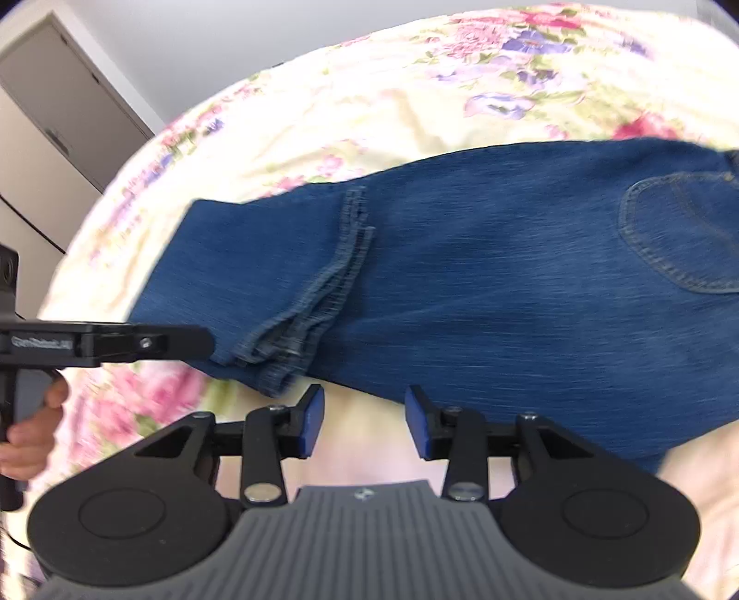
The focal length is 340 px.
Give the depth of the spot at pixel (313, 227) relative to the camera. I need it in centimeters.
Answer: Roughly 33.1 centimeters from the viewpoint.
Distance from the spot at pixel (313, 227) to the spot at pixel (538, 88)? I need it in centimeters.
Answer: It comes to 31.9 centimeters.
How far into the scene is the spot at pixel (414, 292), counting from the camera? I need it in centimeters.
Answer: The spot at pixel (414, 292) sits about 25.6 centimeters away.
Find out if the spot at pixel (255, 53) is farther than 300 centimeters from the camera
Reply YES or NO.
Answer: NO.
